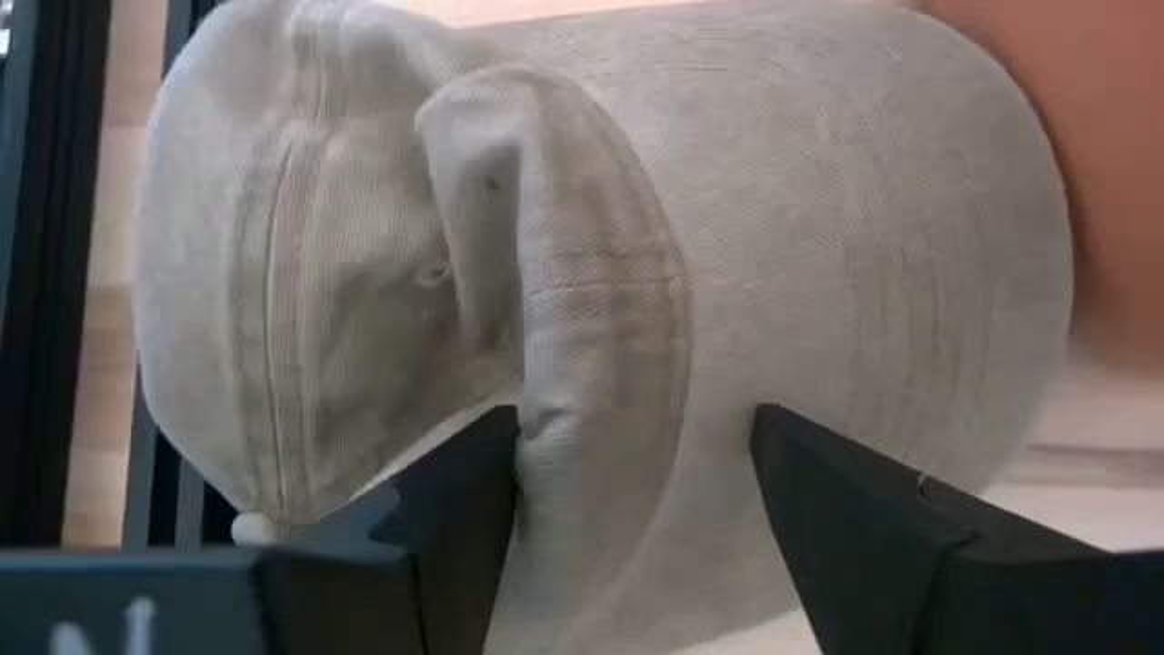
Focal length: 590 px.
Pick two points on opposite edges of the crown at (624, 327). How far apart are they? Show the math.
Physical size ≈ 17.8 cm
Edge pixels: (139, 327), (1066, 327)
Size in the image = 1066 - 139 = 927 px
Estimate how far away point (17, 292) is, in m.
0.147
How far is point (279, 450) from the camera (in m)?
0.099
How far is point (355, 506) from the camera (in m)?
0.069
